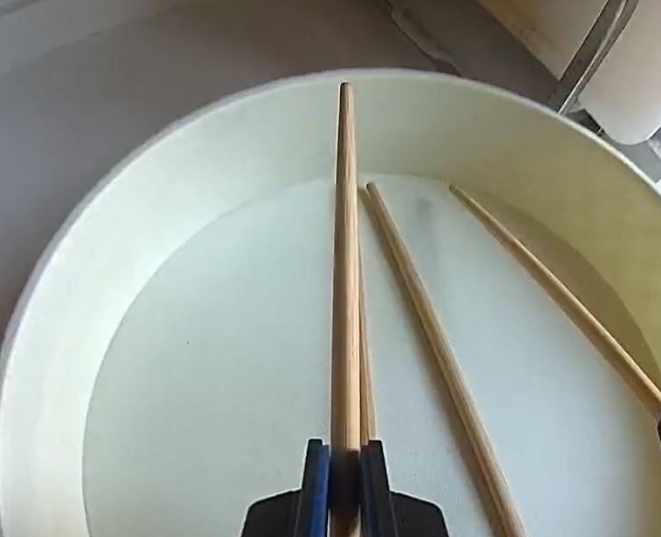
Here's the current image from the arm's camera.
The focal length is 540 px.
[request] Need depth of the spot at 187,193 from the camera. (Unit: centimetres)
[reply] 20.3 cm.
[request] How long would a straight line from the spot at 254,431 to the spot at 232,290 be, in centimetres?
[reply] 5.8 cm.
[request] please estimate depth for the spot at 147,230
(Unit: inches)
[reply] 7.7 in.
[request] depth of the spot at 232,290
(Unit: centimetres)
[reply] 21.4 cm.
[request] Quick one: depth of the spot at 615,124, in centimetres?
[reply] 23.3 cm.
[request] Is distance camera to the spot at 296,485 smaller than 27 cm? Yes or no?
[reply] Yes.
